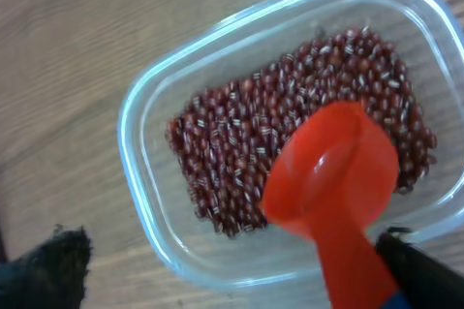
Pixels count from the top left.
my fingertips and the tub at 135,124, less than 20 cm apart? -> Yes
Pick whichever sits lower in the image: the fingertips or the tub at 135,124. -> The fingertips
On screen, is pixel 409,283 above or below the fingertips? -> Below
